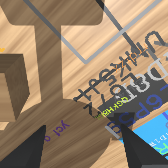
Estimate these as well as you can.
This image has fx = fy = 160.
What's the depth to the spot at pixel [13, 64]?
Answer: Approx. 0.095 meters
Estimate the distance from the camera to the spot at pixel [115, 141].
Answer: Approx. 0.153 meters
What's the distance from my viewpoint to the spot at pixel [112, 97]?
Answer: Approx. 0.130 meters
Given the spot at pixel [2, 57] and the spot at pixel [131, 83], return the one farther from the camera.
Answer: The spot at pixel [131, 83]
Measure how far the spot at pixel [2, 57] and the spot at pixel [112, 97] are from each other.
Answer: Approx. 0.085 meters
